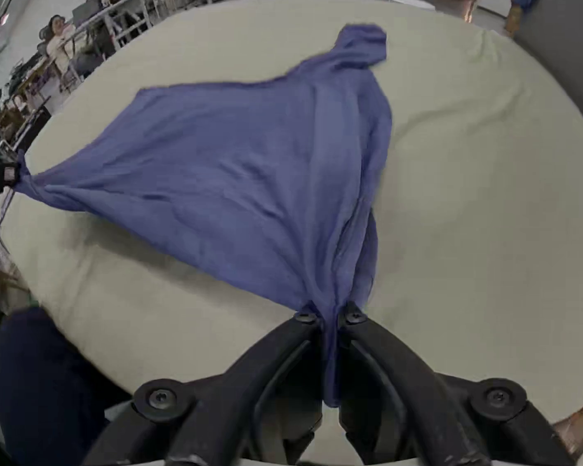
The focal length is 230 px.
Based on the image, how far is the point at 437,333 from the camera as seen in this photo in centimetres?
17.6

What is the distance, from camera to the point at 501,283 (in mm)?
177

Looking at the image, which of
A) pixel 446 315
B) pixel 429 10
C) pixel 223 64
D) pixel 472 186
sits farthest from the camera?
pixel 429 10

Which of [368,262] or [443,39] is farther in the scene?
[443,39]

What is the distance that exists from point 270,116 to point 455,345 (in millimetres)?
292

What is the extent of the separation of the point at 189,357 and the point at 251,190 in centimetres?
17.4

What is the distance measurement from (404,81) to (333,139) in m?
0.279

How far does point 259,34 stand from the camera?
47.9cm

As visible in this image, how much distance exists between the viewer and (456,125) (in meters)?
0.268

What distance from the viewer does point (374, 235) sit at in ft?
0.728

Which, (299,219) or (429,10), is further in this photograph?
(429,10)

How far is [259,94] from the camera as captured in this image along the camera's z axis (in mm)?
253

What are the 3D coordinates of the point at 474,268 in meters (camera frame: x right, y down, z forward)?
(0.185, 0.043, 0.191)

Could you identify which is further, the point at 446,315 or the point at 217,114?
the point at 217,114

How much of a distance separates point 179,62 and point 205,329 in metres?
0.615

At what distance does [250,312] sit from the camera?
20.7 cm

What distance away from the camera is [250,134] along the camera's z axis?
0.215 meters

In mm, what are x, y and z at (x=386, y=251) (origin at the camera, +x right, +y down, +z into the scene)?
(91, 19, 214)

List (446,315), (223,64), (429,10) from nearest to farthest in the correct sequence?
(446,315) → (223,64) → (429,10)

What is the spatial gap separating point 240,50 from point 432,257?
1.910 ft

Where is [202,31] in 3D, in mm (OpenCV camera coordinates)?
(-348, -675, 576)

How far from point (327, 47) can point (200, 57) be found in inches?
12.46

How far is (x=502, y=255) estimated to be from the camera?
188 millimetres
